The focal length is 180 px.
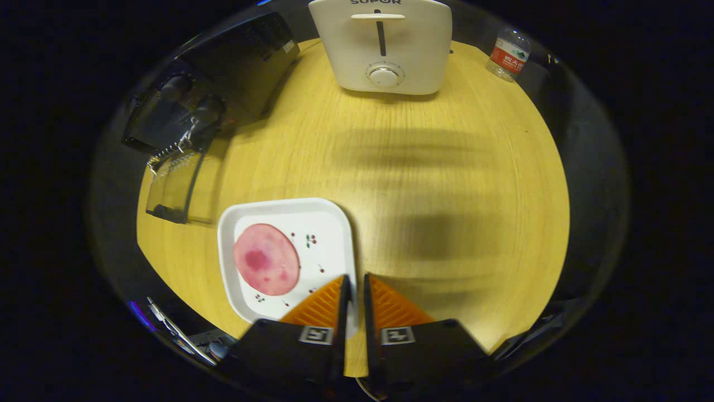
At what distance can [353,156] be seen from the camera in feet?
0.56

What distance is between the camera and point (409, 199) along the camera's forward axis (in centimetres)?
15.3

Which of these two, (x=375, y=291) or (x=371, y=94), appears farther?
(x=371, y=94)

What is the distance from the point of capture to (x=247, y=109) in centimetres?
17.1

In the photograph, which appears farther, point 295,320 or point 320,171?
point 320,171

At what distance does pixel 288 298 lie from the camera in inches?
5.70

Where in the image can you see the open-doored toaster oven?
(223,84)

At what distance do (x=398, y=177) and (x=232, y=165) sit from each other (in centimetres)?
22.1

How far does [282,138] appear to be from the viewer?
19.1cm

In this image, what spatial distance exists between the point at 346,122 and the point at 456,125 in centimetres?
12.5

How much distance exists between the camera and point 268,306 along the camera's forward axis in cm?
14.5

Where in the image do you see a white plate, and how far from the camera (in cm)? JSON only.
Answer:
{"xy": [229, 254], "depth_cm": 15.5}

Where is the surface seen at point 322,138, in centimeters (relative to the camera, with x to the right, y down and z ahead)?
(-4.3, -8.1, 18.1)

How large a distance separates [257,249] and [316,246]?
6.5 centimetres

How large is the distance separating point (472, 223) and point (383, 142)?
0.12m

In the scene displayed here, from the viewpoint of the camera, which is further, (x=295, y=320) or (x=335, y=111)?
(x=335, y=111)

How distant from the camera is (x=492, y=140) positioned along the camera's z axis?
152 millimetres

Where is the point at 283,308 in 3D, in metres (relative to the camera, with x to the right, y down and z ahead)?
(-0.082, 0.125, 0.143)

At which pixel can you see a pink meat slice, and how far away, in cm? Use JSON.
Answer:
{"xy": [266, 259], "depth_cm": 15.0}

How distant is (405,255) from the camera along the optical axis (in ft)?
0.47

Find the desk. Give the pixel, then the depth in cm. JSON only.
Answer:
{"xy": [446, 167], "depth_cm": 15.4}
